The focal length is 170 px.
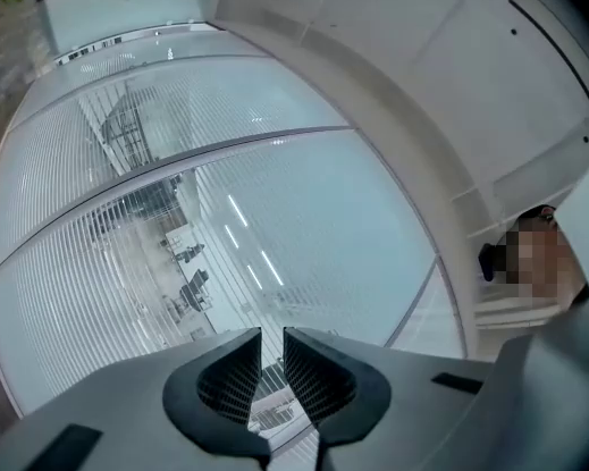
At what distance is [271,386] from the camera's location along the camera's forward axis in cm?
42.1

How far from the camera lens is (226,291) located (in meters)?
0.472

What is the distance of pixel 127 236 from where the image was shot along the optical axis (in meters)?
0.391

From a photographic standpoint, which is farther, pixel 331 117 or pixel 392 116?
pixel 392 116

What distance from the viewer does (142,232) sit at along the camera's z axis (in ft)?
1.369

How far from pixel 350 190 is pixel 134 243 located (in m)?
0.960

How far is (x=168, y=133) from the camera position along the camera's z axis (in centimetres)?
56.7

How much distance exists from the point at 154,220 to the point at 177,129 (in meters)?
0.453

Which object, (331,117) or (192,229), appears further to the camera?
(331,117)

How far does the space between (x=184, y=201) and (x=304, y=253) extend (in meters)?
0.469

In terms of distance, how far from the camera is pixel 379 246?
83.8 cm

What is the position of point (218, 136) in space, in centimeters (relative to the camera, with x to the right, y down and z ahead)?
(-32.5, -44.6, 66.1)

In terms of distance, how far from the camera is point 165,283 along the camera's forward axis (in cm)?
40.2

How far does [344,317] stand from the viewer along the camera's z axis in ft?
2.017

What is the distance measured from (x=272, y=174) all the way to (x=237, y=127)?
31.5cm

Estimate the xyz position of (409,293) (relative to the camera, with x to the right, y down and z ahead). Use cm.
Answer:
(63.3, 30.4, 83.3)

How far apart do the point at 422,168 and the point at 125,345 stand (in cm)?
230.1

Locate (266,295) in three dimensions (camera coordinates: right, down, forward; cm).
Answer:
(-8.8, 19.3, 52.0)

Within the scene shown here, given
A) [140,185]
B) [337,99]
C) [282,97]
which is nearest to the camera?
[140,185]

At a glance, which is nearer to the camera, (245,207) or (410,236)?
(245,207)

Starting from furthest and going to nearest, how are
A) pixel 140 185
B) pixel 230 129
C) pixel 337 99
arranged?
pixel 337 99 → pixel 230 129 → pixel 140 185

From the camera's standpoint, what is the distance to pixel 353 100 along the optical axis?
1.549 meters

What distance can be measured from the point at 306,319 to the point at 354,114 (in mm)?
1686
